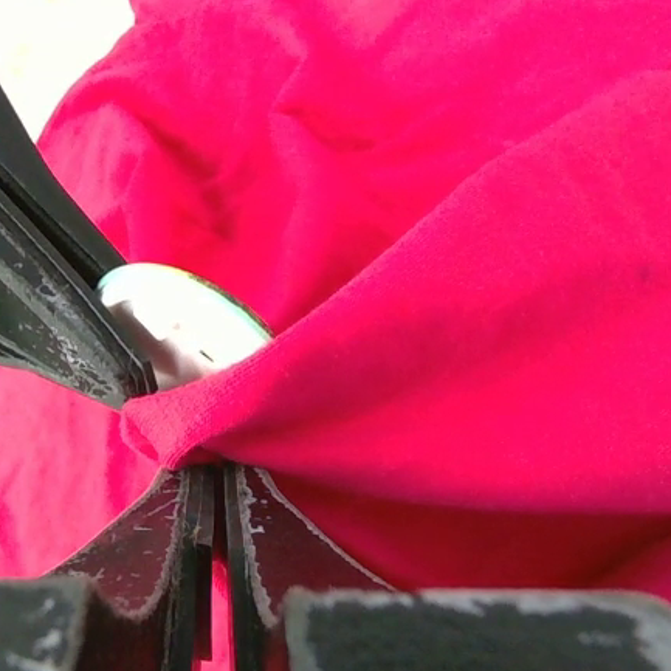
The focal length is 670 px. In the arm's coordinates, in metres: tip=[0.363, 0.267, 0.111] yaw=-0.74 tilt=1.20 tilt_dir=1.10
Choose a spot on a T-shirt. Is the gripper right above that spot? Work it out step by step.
T-shirt: pixel (541, 292)
Spot straight below the gripper: (219, 450)
Offset right in the picture ≈ 0.068 m
Offset up in the picture ≈ 0.028 m
Picture right, in the arm's axes = (cos(yaw), sin(yaw)) = (cos(-0.74), sin(-0.74)) = (0.738, -0.674)
Picture up, in the arm's axes = (-sin(yaw), cos(yaw)) = (0.674, 0.738)
Move = offset right × picture right + offset up × picture up = 0.068 × (0.738, -0.674) + 0.028 × (0.674, 0.738) = (0.069, -0.025) m
Goal = tip + move = (0.363, 0.267) + (0.069, -0.025) = (0.432, 0.242) m
Distance to move = √(0.069² + (-0.025)²) = 0.073 m
Lined up (within 0.02 m)? 0.073 ≥ 0.02, so no
